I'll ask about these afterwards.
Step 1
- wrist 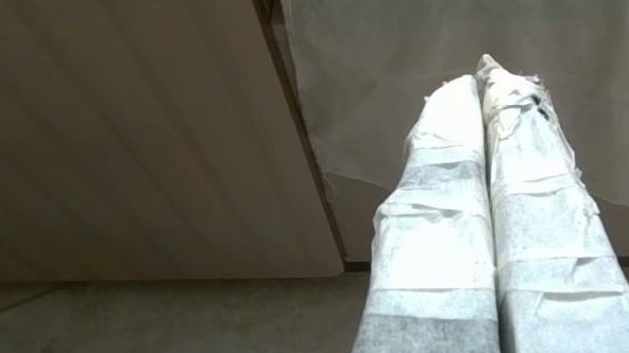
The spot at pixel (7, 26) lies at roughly 39.4 cm from the camera.
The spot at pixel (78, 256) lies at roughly 69.1 cm from the camera.
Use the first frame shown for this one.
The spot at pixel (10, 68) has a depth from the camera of 42.7 cm.
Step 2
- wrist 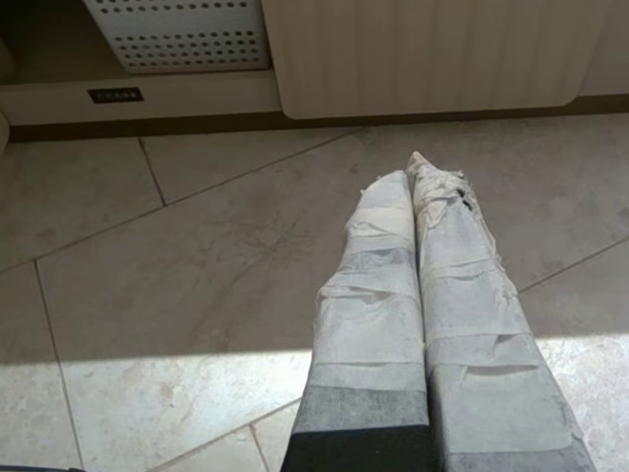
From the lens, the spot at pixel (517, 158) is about 87.3 cm away.
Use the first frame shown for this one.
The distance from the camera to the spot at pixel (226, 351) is 74.5 cm.
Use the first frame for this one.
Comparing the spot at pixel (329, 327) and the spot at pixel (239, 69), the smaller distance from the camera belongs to the spot at pixel (239, 69).
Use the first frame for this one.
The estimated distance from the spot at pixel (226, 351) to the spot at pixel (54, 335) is 18.6 cm.
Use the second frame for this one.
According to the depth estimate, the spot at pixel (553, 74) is 79.9 cm from the camera.
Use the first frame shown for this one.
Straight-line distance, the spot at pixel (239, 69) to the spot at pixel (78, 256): 35.5 cm.
